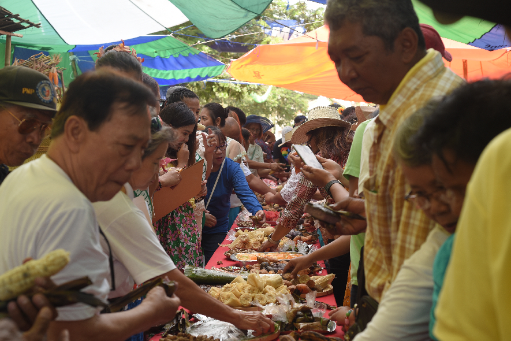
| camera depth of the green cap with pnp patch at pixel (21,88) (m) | 2.1 |
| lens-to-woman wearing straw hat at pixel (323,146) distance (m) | 3.1 |
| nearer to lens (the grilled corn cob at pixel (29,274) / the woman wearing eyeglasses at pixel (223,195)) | grilled corn cob |
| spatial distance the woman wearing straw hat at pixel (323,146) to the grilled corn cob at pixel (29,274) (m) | 2.0 |
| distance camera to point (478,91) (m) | 1.4 |
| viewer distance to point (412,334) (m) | 1.5 |
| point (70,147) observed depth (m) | 1.6 |
